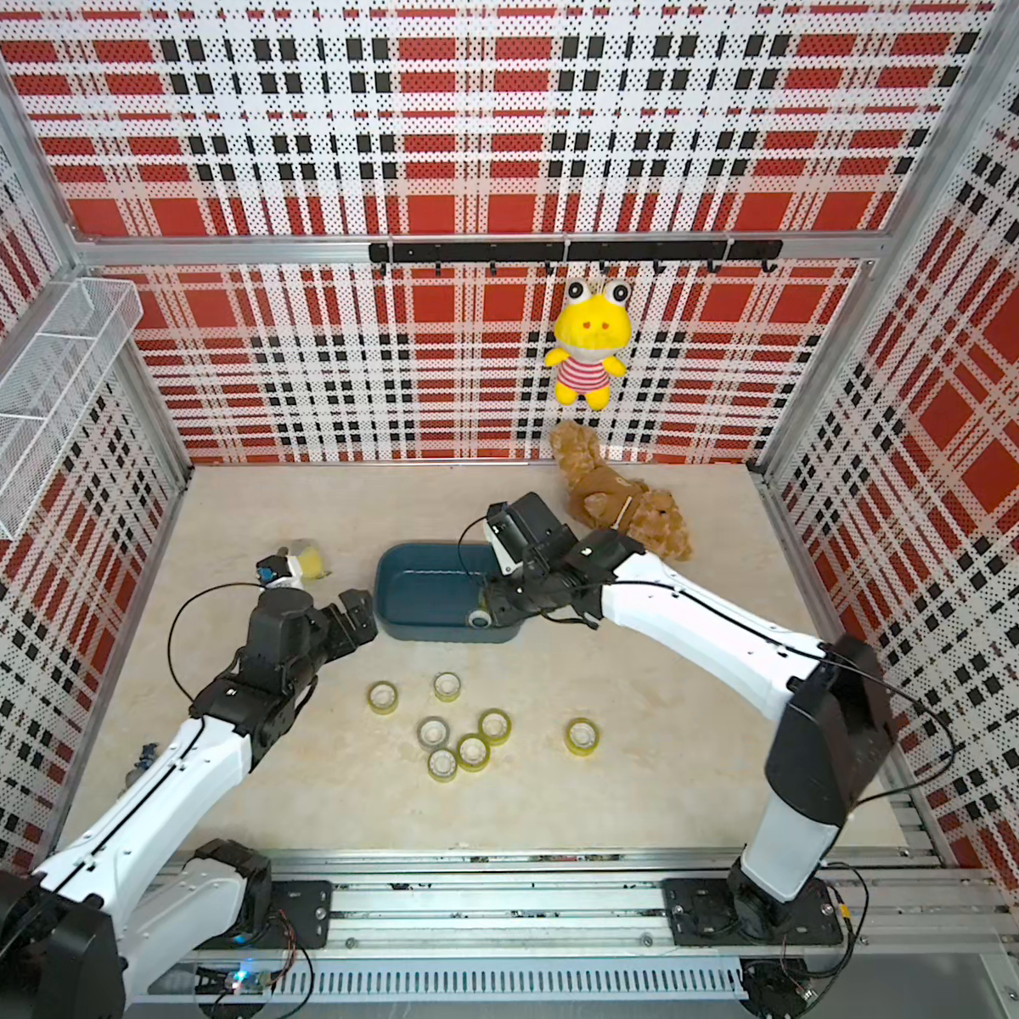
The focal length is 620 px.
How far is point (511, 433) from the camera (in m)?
1.26
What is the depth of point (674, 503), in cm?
104.6
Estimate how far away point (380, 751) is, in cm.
88.6
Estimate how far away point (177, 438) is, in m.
1.23
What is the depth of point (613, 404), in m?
1.20
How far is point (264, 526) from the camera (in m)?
1.16
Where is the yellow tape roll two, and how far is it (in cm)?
(447, 686), 93.9 cm
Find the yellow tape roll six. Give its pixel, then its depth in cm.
(474, 753), 87.7 cm
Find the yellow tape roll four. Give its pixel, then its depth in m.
(494, 724), 0.904 m
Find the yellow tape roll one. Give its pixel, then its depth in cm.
(382, 697), 92.4 cm
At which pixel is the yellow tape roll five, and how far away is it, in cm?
(442, 764), 86.9 cm
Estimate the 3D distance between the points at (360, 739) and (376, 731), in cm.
2.5
